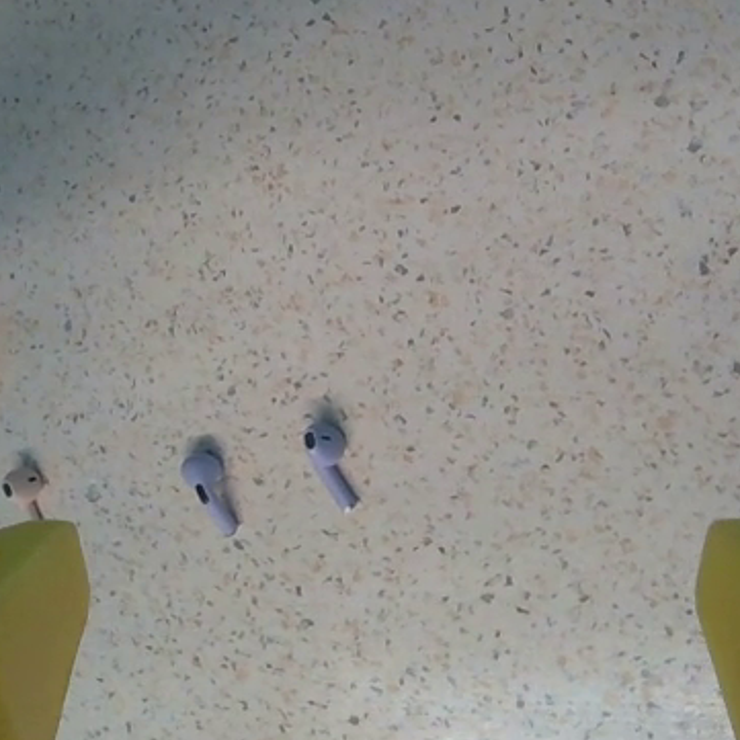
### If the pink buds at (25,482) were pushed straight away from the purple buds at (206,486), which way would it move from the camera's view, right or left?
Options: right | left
left

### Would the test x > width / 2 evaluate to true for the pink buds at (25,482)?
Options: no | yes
no

